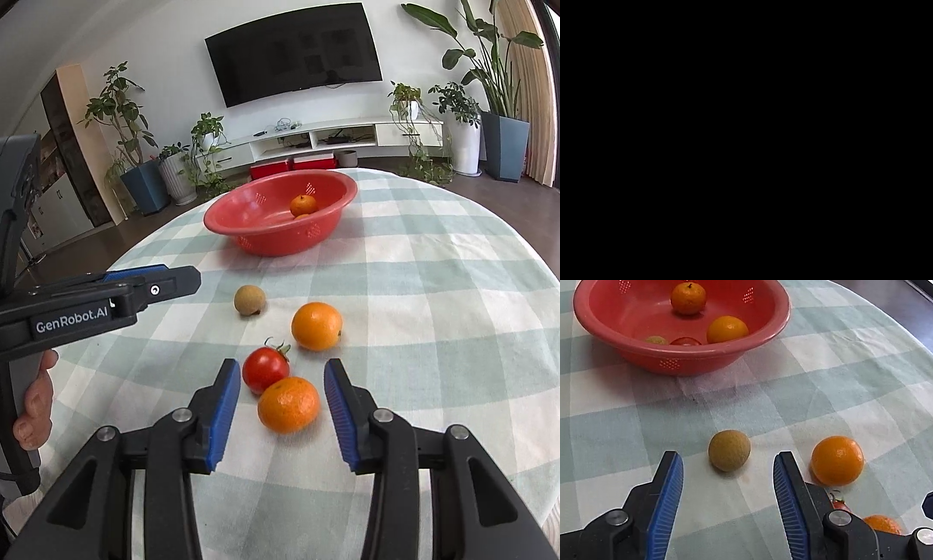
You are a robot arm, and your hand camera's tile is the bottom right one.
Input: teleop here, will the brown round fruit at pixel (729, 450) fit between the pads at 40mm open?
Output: yes
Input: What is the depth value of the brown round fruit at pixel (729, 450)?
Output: 18.9cm
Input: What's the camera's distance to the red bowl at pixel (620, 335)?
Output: 19.9cm
